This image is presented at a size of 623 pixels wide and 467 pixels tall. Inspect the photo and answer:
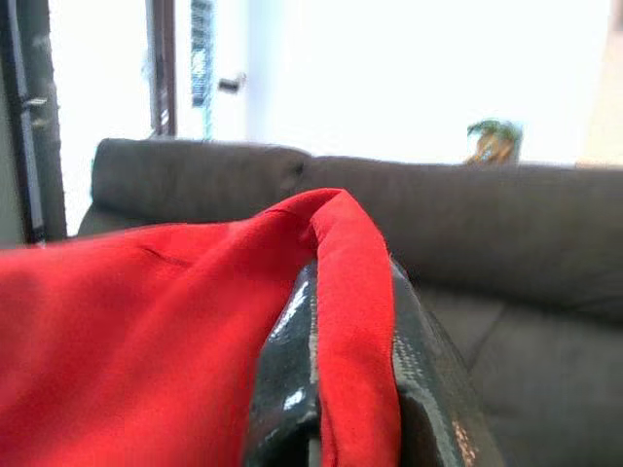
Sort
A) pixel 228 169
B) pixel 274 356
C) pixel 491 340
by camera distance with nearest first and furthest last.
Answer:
pixel 274 356, pixel 491 340, pixel 228 169

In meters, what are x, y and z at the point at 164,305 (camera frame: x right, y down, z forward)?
(-0.035, 0.018, 0.094)

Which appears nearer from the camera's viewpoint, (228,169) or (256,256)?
(256,256)

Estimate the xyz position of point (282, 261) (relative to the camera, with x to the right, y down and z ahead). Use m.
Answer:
(-0.007, 0.008, 0.097)

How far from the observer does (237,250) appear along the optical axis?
3.79 inches

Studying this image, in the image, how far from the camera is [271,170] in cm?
81.5

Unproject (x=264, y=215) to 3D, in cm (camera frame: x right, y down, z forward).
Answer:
(-1.1, -0.3, 9.8)

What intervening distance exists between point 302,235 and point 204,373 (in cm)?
3.7

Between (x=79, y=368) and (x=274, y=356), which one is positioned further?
(x=79, y=368)

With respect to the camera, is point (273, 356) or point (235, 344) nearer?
point (273, 356)

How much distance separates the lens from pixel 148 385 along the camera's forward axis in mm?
81

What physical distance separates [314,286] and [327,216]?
0.024m

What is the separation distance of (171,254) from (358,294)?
6.4cm

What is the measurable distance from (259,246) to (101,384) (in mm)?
45

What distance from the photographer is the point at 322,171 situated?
765 mm

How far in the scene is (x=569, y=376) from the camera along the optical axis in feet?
1.736

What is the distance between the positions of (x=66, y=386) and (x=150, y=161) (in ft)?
3.044

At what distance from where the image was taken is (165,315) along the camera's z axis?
3.63 inches

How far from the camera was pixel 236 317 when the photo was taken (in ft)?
0.297

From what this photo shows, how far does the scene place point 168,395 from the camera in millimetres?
79

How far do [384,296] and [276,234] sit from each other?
4.0cm

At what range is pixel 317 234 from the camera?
0.085 m

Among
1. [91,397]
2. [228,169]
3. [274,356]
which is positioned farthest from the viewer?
[228,169]
